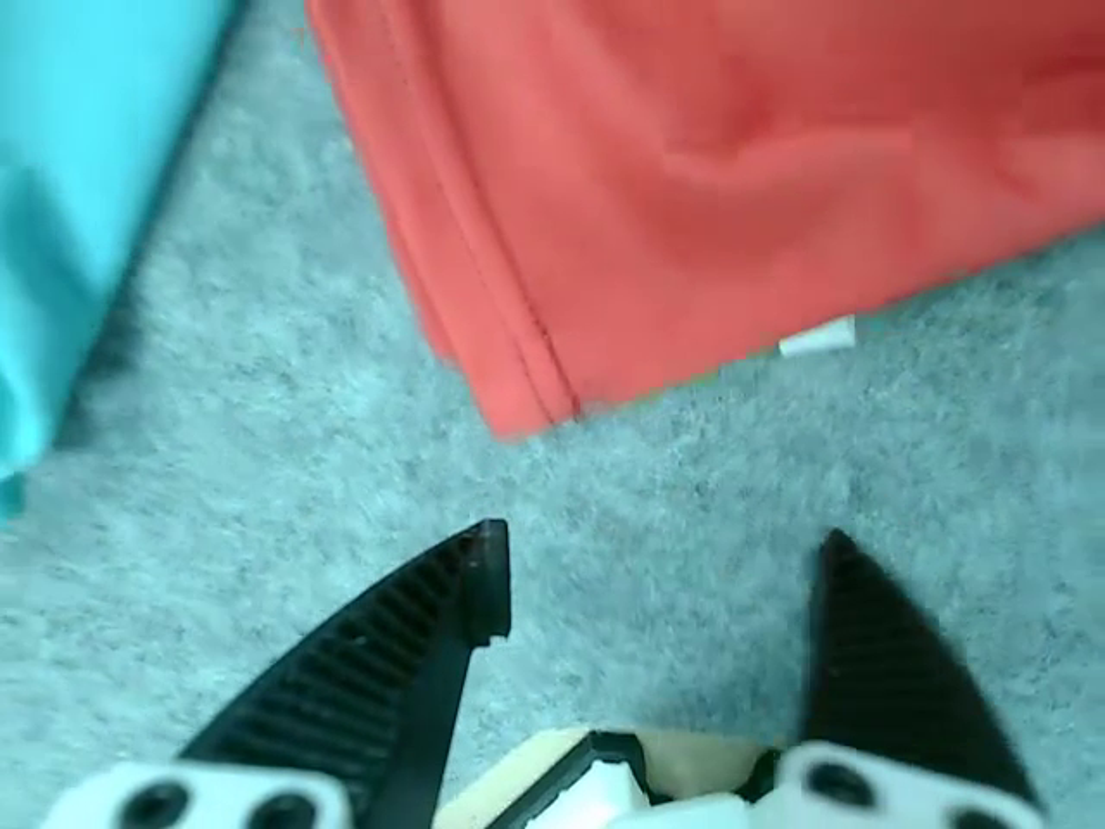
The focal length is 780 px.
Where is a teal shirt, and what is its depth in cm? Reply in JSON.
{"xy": [88, 208], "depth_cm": 14.3}
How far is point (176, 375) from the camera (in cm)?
16.9
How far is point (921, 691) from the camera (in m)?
0.089
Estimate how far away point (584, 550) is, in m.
0.189
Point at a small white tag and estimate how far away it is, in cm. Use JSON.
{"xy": [817, 339], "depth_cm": 16.6}
